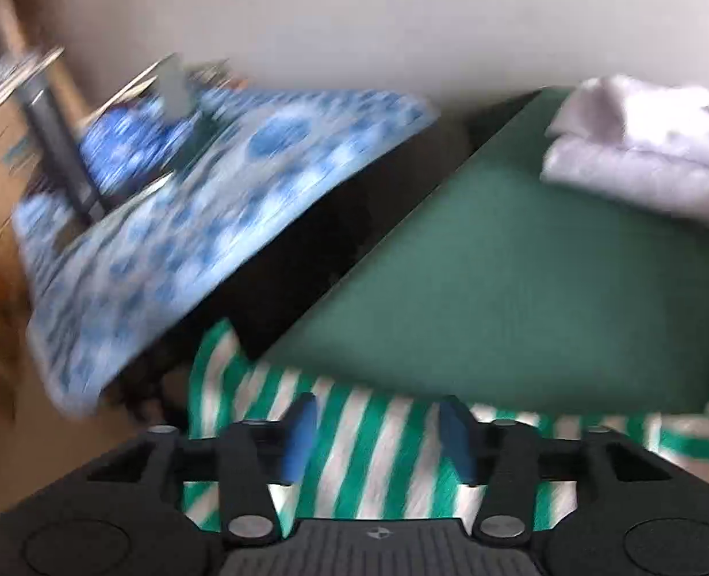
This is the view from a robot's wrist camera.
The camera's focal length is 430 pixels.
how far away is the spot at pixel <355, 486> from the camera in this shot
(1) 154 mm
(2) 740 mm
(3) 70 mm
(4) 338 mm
(1)
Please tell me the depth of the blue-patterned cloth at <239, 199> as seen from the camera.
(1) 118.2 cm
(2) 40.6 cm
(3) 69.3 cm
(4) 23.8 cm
(2)
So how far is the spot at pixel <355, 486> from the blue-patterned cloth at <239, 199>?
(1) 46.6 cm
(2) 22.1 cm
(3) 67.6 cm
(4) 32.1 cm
(4)
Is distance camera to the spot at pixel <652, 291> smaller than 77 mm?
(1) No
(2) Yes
(1)
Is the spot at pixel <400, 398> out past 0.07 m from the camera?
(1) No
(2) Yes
(2)
